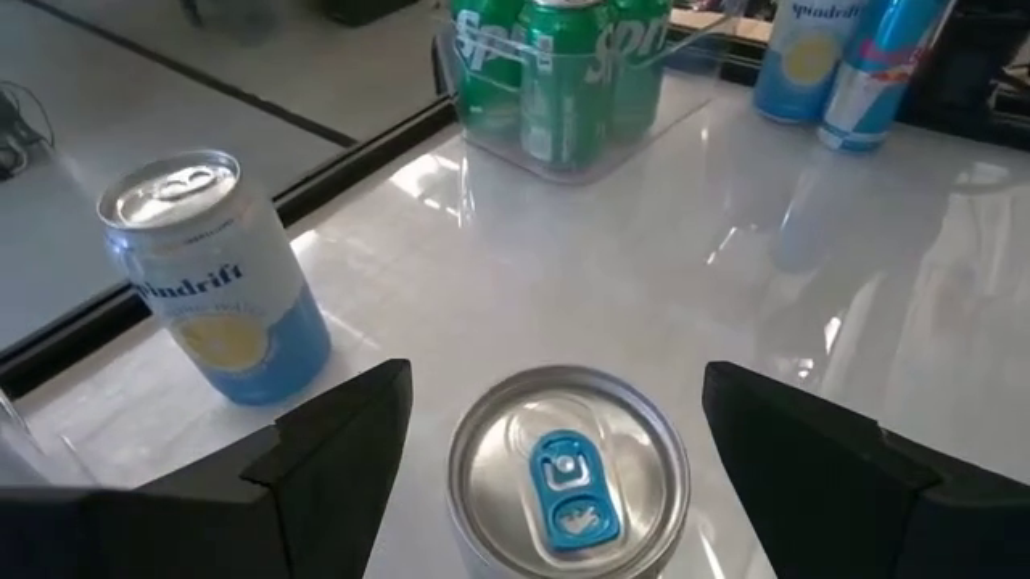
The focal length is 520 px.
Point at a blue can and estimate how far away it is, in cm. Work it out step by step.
Position in the image: (898, 23)
Opposite edges: (845, 51), (907, 82)
Span in the image = sqrt((907 - 845)^2 + (82 - 51)^2) = 69 px
Physical span: about 5.0 cm
Depth = focal length * physical span / span in the image = 520 * 5.0 / 69 = 37.7 cm
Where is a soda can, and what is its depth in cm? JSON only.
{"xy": [198, 243], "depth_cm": 20.2}
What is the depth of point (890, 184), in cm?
39.7
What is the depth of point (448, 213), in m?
0.395
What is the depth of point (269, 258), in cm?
22.9
